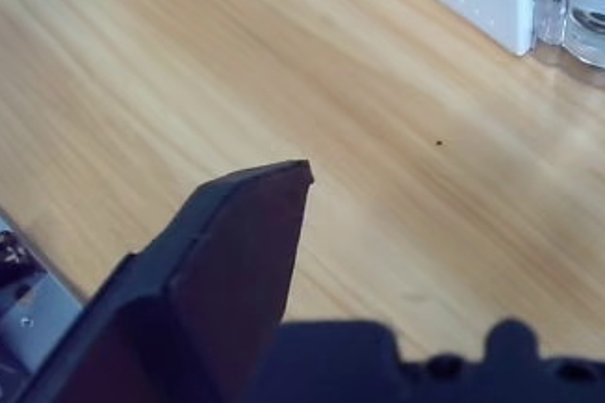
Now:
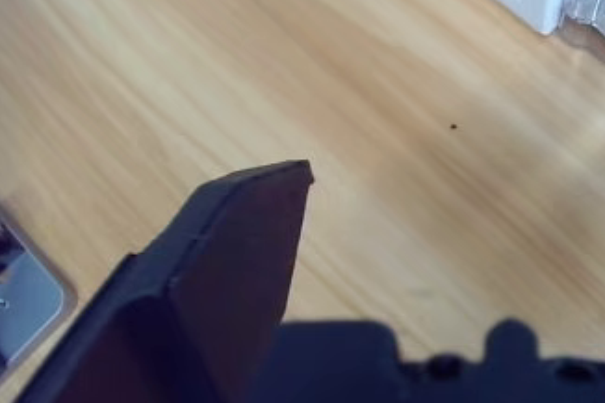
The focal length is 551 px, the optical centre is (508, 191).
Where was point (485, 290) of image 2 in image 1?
[478, 295]
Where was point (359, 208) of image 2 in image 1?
[354, 222]
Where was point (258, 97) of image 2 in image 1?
[258, 124]
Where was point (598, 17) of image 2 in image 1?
[566, 38]
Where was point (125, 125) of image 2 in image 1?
[136, 154]
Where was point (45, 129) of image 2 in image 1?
[62, 161]
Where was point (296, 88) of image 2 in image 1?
[292, 114]
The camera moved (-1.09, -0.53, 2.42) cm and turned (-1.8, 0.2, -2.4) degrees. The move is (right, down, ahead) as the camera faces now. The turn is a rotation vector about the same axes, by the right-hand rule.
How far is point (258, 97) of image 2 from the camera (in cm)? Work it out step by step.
Same point in image 1: (258, 124)
Lens distortion: small
With the camera's turn undone = (258, 124) rotated by (1.8, -0.2, 2.4) degrees = (258, 96)
Disparity in y = 96 - 97 = -1 px, too small to triangulate
Depth: about 30.7 cm
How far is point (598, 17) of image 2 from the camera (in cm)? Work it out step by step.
Same point in image 1: (566, 38)
Lens distortion: small
With the camera's turn undone = (566, 38) rotated by (1.8, -0.2, 2.4) degrees = (571, 22)
Disparity in x = 571 - 598 = -27 px
Pixels from centre = 571 - 508 = 63 px
Depth = (focal length * move right - pixels from centre * move ahead) / disparity = (551 * (-1.09) - 63 * 2.42) / (-27) = (-600.59 - 152.46) / (-27) = -753.05 / (-27) = 27.9 cm
